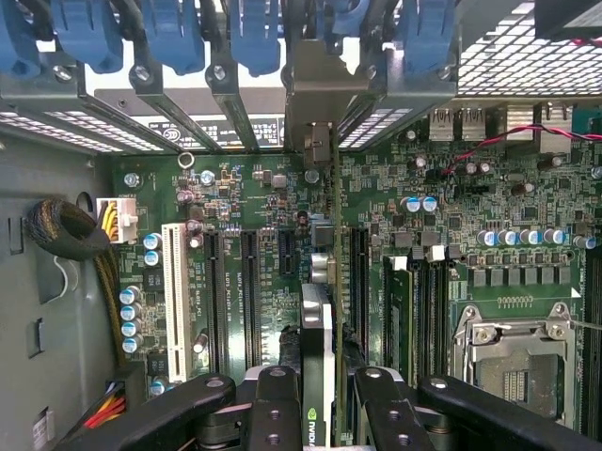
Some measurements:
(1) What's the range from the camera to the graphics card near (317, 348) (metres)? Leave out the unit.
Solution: 0.132
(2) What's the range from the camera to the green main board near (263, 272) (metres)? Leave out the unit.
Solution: 0.211
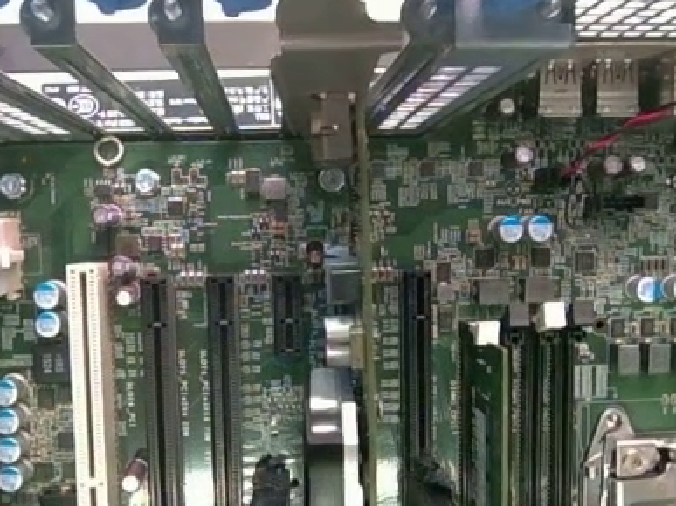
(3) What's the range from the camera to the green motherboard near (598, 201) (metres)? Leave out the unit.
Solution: 0.225
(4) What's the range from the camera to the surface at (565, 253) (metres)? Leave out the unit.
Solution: 0.227
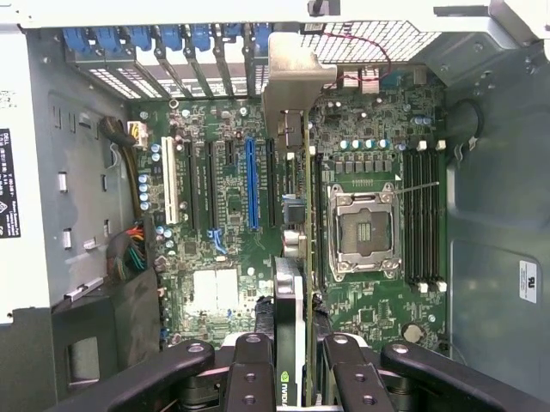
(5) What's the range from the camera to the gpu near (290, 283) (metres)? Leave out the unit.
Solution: 0.139
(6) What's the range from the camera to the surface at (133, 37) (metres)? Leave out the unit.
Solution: 0.219
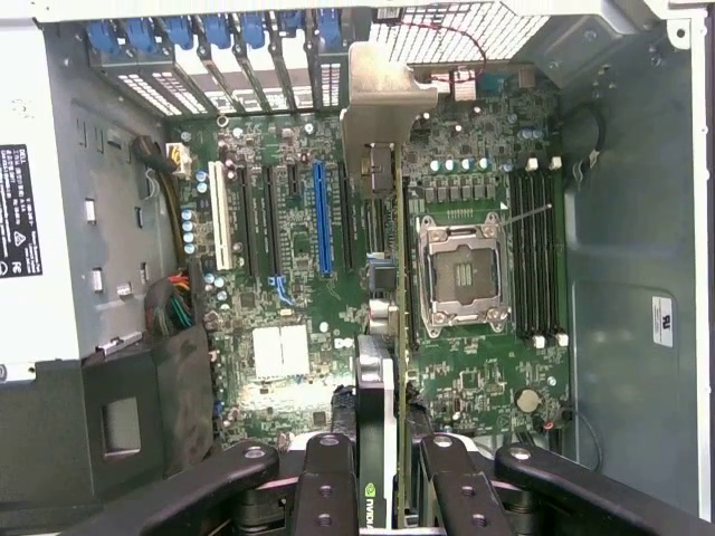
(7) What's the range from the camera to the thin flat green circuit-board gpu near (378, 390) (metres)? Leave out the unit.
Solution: 0.135
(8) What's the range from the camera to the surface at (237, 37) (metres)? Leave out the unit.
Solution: 0.246
